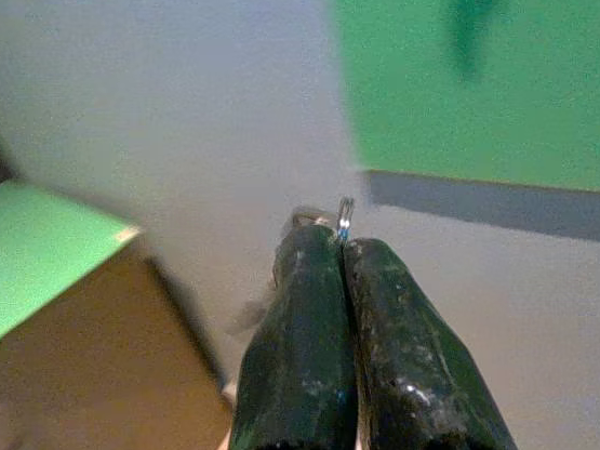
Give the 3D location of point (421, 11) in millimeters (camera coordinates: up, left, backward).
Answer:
(127, -72, -258)

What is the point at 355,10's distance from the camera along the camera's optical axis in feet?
0.915

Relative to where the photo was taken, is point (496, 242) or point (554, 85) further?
point (496, 242)

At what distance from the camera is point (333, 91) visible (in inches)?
13.03

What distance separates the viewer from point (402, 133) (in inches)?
12.22

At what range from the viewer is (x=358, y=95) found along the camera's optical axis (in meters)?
0.312

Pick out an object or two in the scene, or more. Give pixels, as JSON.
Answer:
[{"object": "small metal key ring", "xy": [344, 214]}]

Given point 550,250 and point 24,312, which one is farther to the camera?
point 24,312

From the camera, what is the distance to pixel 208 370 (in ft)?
2.807

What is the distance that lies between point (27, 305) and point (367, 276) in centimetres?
53.4

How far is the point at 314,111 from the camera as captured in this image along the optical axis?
0.353 meters

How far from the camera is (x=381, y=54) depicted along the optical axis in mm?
287

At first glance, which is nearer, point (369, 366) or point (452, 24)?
point (369, 366)

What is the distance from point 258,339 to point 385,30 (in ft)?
0.852

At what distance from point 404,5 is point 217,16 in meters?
0.163

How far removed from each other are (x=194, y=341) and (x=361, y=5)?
694mm

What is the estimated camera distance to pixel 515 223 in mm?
319

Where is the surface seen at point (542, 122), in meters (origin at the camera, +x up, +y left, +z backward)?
(0.061, -0.144, -0.257)
